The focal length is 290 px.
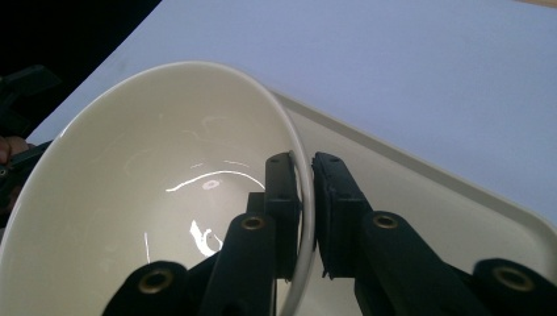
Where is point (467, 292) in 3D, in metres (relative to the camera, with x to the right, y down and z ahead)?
(0.032, 0.023, 0.048)

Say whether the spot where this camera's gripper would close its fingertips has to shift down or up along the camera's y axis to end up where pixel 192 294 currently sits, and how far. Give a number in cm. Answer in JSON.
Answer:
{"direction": "down", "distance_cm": 2.1}

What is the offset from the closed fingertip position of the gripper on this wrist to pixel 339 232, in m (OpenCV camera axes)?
(0.007, 0.012, -0.039)

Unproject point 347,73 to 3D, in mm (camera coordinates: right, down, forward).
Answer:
(73, -89, 301)

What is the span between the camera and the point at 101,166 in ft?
0.414

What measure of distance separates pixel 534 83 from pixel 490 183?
0.332ft

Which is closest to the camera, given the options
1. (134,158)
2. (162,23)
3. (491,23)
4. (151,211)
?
(134,158)

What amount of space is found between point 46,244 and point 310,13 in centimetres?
34.7

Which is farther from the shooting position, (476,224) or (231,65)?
(231,65)

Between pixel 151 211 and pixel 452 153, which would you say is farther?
pixel 452 153

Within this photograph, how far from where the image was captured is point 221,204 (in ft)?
0.556

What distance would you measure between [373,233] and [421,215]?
18.6cm

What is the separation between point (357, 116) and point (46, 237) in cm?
24.7

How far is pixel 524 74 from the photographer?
0.814 ft

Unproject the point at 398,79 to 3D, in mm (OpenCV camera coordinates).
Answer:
(119, -77, 281)

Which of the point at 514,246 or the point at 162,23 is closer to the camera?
the point at 514,246

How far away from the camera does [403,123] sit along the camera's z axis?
26.2 cm

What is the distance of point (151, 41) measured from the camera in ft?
1.372

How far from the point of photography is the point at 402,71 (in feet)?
0.930

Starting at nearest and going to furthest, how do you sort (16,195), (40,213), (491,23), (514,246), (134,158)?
(40,213) < (134,158) < (514,246) < (16,195) < (491,23)

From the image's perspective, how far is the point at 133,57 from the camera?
0.415m

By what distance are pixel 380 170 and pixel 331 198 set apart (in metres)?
0.189

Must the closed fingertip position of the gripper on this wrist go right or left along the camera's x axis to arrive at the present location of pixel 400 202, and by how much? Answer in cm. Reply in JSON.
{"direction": "right", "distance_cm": 9.1}

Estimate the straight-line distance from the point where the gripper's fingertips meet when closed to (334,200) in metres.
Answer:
0.041

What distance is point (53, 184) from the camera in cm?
11.1

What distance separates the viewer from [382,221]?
67mm

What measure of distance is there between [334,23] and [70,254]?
33.1 cm
